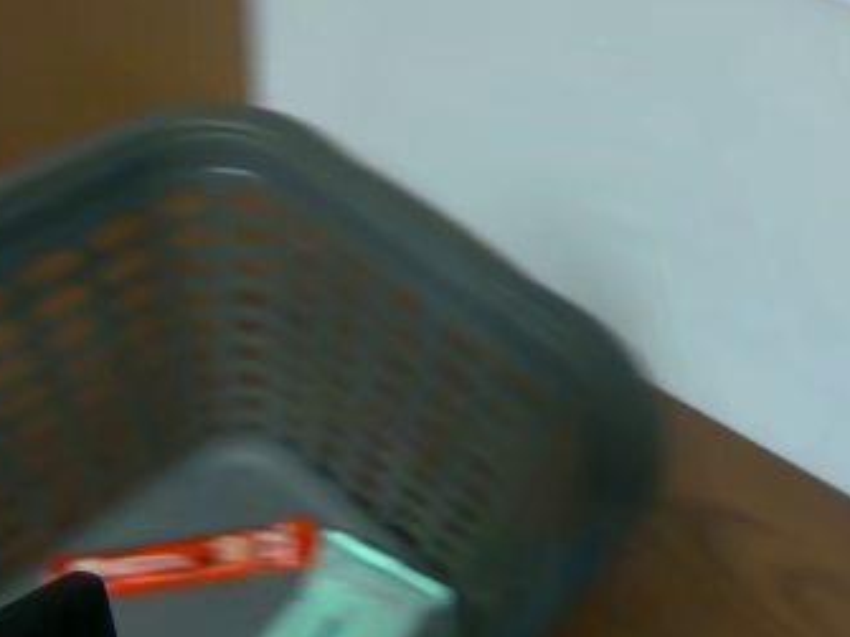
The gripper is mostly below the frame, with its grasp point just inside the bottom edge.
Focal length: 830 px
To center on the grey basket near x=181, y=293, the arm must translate left.
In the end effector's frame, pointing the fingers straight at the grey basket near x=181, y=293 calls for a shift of 0.18 metres left and 0.11 metres down.
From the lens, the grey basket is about 0.47 metres away.
